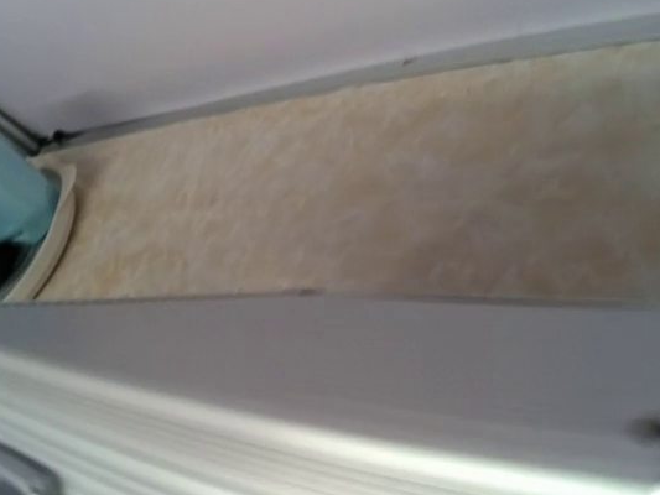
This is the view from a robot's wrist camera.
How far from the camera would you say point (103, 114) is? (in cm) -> I'd say 64.1 centimetres.
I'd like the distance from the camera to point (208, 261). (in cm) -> Looks like 44.2 centimetres.
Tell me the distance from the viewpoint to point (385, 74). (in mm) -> The camera is 454 millimetres from point (385, 74).
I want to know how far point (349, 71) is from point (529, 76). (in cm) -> Around 15.3 centimetres, point to point.
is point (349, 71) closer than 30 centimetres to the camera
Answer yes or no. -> No
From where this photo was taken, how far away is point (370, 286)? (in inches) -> Depth: 14.1 inches.
